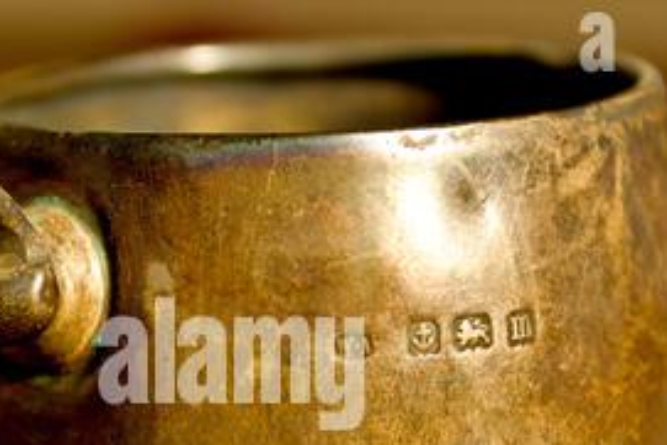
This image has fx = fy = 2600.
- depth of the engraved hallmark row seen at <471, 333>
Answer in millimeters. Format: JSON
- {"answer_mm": 212}
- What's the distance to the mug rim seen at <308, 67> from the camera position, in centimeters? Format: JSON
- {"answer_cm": 27.3}
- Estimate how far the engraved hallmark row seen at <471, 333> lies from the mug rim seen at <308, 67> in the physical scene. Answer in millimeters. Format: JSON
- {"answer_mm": 69}
